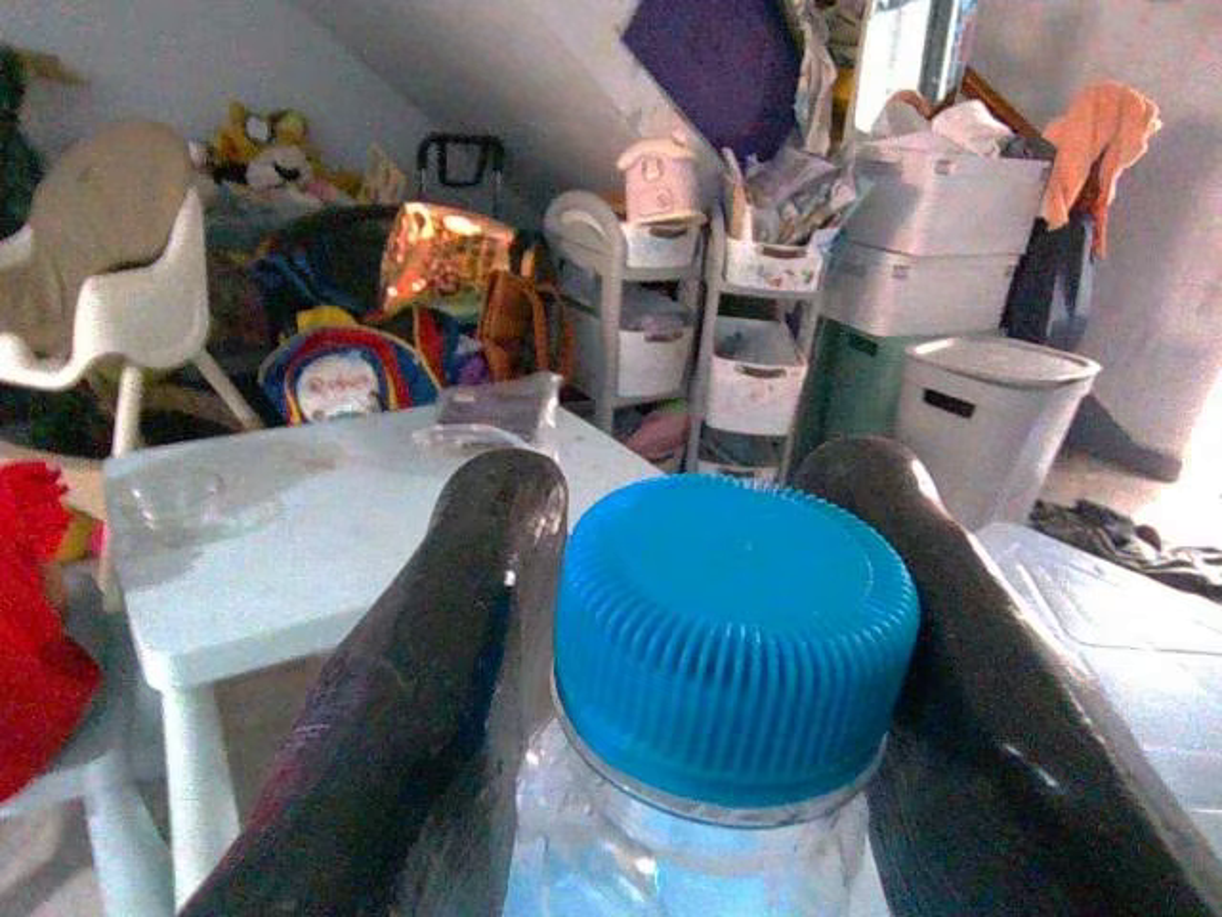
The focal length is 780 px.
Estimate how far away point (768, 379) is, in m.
1.448
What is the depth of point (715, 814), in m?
0.063
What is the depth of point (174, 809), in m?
0.806
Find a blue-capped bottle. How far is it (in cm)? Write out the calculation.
Location: (736, 621)
Endpoints: (554, 683), (881, 752)
Apparent span = √((881 − 554)² + (752 − 683)²) = 334 px
Actual span ≈ 2.8 cm
Depth = focal length × actual span / apparent span = 780 × 2.8 / 334 = 6.5 cm
